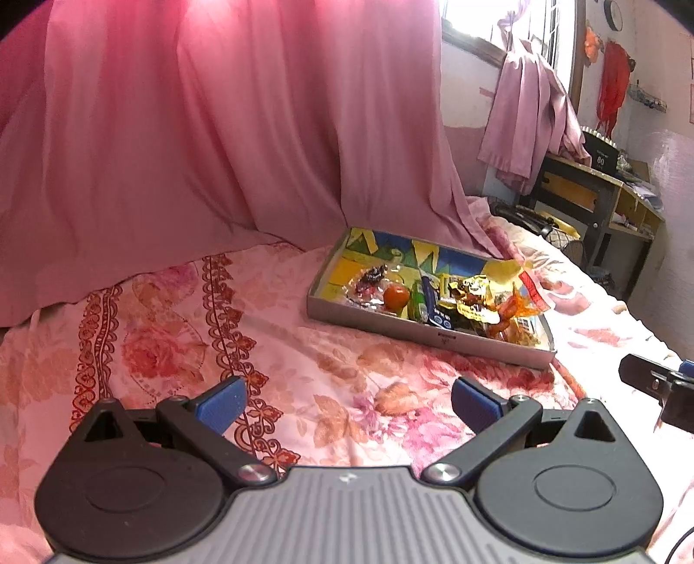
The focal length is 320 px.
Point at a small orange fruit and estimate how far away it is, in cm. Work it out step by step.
Position in the image: (396, 297)
Endpoints: (384, 292), (407, 304)
Apparent size = sqrt((407 - 384)^2 + (304 - 292)^2) = 26 px
Real size: about 3.5 cm
Depth = focal length * real size / apparent size = 320 * 3.5 / 26 = 43.1 cm
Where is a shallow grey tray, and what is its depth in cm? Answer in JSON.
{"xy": [430, 336], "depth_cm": 39.2}
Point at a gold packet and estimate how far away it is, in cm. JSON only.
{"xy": [471, 295], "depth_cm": 42.4}
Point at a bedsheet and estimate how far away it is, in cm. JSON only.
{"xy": [304, 391], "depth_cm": 31.2}
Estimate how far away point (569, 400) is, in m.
0.340
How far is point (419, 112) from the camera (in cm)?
59.5
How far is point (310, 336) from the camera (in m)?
0.378
